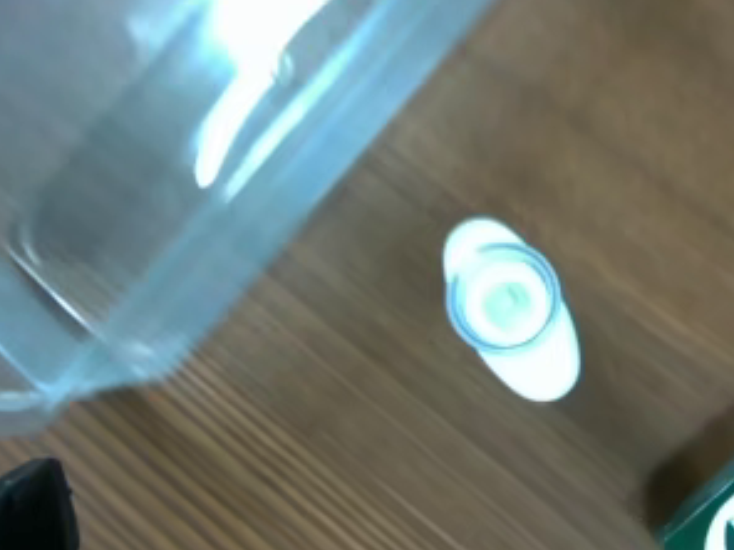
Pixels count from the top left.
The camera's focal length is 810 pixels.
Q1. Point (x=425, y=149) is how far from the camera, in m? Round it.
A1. 0.36 m

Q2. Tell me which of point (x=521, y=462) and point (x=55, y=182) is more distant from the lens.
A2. Point (x=55, y=182)

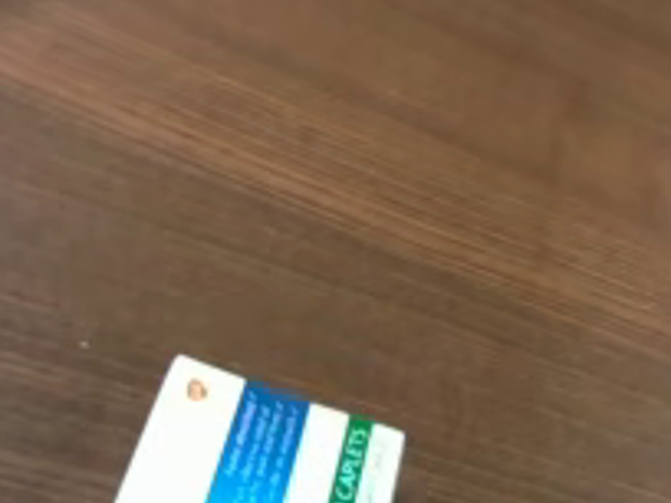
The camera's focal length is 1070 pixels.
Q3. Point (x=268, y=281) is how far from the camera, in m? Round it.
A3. 0.28 m

